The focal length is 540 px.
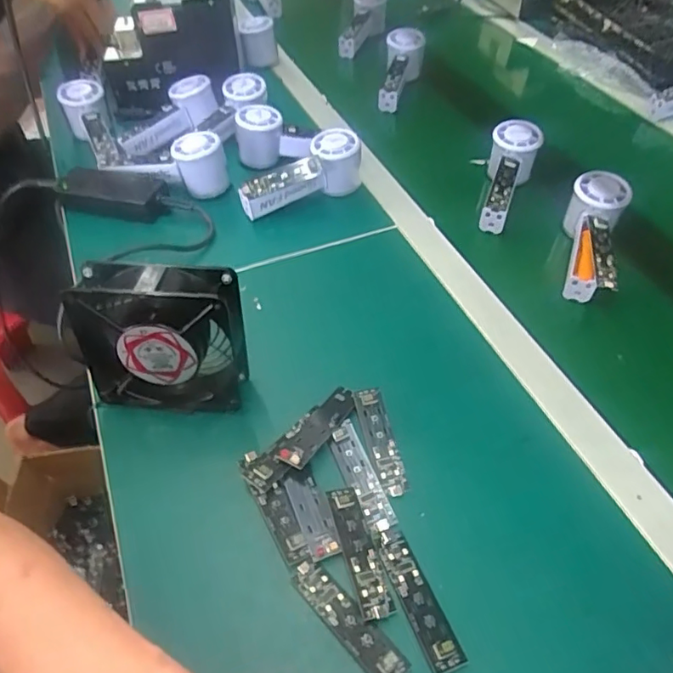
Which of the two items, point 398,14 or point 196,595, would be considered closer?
point 196,595

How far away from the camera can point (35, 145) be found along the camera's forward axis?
30.74 inches

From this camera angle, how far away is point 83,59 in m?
0.840

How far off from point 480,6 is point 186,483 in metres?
1.091

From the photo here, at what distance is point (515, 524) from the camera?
396mm

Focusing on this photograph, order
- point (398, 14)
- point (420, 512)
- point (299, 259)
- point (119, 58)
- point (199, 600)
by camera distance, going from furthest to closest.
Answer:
point (398, 14), point (119, 58), point (299, 259), point (420, 512), point (199, 600)

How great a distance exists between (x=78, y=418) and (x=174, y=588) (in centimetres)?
74.6

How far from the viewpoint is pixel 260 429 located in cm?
44.5

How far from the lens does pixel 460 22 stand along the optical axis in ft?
3.510

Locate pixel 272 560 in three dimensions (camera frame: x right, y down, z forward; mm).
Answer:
(-44, 155, 377)

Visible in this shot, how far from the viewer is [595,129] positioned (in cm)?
89.6

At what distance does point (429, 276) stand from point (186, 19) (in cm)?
51.1

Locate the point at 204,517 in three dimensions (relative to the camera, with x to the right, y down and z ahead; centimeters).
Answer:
(-9.8, 13.4, 40.4)

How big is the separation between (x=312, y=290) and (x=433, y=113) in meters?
0.851

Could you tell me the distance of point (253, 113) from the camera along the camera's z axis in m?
0.666

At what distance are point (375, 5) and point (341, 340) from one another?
2.413 feet

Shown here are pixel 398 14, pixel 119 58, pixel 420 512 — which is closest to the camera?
pixel 420 512

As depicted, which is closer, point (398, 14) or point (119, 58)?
point (119, 58)

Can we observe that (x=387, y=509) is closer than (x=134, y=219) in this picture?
Yes

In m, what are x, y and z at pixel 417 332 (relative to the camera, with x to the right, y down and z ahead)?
(0.079, -0.004, 0.532)

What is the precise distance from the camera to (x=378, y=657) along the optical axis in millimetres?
336

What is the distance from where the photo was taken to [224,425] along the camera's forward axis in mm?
452

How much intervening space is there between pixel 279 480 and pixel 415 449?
4.47 inches
